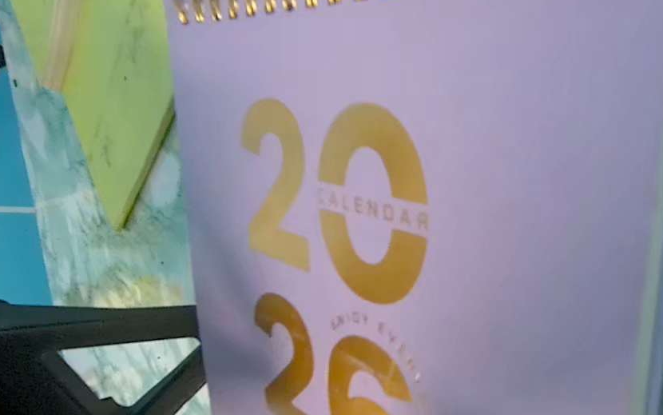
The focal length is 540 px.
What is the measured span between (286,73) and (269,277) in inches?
1.91

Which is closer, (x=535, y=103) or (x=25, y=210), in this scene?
(x=535, y=103)

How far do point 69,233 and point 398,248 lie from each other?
0.358 metres

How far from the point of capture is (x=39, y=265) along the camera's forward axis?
0.549 m

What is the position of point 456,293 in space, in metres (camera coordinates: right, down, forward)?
(0.022, 0.014, 0.090)

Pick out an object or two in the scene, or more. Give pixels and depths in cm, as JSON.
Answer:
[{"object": "calendar itself", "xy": [502, 189], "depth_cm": 8.0}]

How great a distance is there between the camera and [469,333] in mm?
89

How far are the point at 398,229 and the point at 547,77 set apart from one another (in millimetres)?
39

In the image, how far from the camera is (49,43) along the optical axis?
296mm

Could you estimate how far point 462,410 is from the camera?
0.302ft

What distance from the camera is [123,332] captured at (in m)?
0.199

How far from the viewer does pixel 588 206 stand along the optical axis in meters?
0.068

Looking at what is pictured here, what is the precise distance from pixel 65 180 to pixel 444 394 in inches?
13.75

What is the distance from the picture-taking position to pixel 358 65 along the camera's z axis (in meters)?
0.106

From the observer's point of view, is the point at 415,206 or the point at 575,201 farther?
the point at 415,206

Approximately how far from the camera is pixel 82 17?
27.0 cm

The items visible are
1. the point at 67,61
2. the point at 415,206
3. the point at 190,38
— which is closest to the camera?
the point at 415,206

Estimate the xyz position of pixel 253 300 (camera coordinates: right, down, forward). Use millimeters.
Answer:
(-20, 25, 157)
